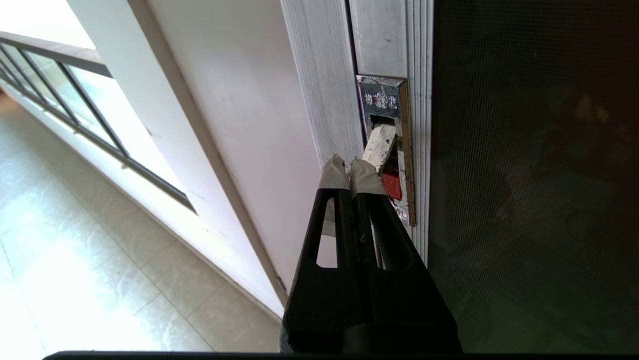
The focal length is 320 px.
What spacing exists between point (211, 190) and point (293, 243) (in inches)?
12.69

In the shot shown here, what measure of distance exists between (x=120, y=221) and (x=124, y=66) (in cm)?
203.9

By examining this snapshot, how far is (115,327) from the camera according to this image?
5.917 feet

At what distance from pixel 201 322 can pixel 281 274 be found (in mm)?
813

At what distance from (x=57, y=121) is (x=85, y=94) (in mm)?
1762

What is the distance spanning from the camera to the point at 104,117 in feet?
6.061

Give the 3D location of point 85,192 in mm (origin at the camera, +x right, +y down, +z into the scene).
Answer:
(-2182, 123, 2952)

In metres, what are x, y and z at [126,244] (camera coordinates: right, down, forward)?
(-1.409, 0.473, 2.309)

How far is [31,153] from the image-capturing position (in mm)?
3795

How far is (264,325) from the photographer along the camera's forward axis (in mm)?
1632

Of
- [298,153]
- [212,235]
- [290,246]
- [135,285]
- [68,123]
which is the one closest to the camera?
[298,153]

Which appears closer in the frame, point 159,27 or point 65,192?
point 159,27

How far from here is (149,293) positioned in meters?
1.937

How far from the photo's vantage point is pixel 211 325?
1.690 m

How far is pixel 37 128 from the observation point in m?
4.313

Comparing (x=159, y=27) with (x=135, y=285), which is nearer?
(x=159, y=27)

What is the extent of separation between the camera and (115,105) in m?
1.504

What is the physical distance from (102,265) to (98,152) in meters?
0.866

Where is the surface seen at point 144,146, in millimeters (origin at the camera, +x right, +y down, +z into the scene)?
(-887, -164, 1610)

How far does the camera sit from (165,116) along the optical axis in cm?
90.8

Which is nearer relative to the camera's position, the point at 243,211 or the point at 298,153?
the point at 298,153

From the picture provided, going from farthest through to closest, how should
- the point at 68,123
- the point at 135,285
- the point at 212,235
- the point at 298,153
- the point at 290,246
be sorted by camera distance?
1. the point at 68,123
2. the point at 135,285
3. the point at 212,235
4. the point at 290,246
5. the point at 298,153

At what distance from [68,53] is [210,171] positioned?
1110mm
